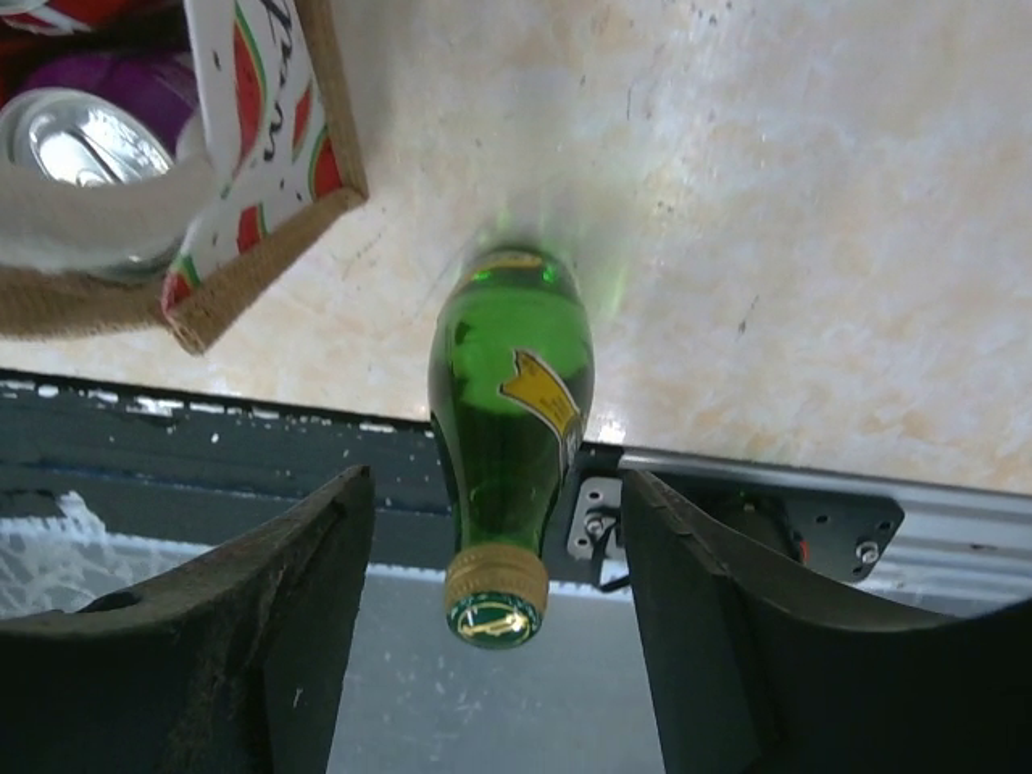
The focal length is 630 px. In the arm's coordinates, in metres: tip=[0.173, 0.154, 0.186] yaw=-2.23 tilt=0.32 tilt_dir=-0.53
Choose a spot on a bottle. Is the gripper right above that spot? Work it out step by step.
Bottle: pixel (510, 355)
Spot straight below the gripper: (516, 294)
Gap right in the image ≈ -0.001 m
Gap up in the image ≈ -0.008 m
Image right, in the arm's axes = (cos(yaw), sin(yaw)) = (cos(-2.23), sin(-2.23)) = (-0.612, -0.790)
Image up, in the arm's axes = (-sin(yaw), cos(yaw)) = (0.790, -0.612)
Move = gap right × image right + gap up × image up = -0.001 × (-0.612, -0.790) + (-0.008) × (0.790, -0.612) = (-0.006, 0.006) m
Target = tip + move = (0.173, 0.154) + (-0.006, 0.006) = (0.167, 0.160) m
Length of the move = √((-0.006)² + 0.006²) = 0.008 m
Lined up (within 0.02 m)? 0.008 < 0.02, so yes
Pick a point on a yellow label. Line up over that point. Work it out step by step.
Yellow label: pixel (536, 387)
Spot straight below the gripper: (516, 294)
Gap right in the image ≈ 0.008 m
Gap up in the image ≈ -0.015 m
Image right, in the arm's axes = (cos(yaw), sin(yaw)) = (cos(-2.23), sin(-2.23)) = (-0.612, -0.790)
Image up, in the arm's axes = (-sin(yaw), cos(yaw)) = (0.790, -0.612)
Move = gap right × image right + gap up × image up = 0.008 × (-0.612, -0.790) + (-0.015) × (0.790, -0.612) = (-0.017, 0.003) m
Target = tip + move = (0.173, 0.154) + (-0.017, 0.003) = (0.156, 0.157) m
Length of the move = √((-0.017)² + 0.003²) = 0.017 m
Lined up already (within 0.02 m)? 0.017 < 0.02, so yes
